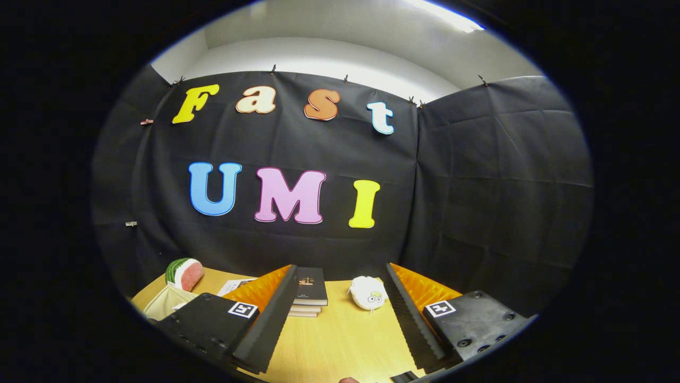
The nearer to the camera, of the white plush toy at (367, 293) and pixel (394, 155), is the white plush toy at (367, 293).
Pixel (212, 179) sits 72.5 cm from the camera.
The direct distance between the white plush toy at (367, 293) and pixel (416, 265) works out to 61.8 cm.
The distance between the camera and pixel (366, 308) comes out to 54.7 cm.
Pixel (316, 304) is at a depth of 48.7 cm.
In the real scene, pixel (212, 179) and pixel (319, 142) are separated by 63.0 cm, point to point.
From the look of it, pixel (416, 265) is 103.9 cm from the camera.
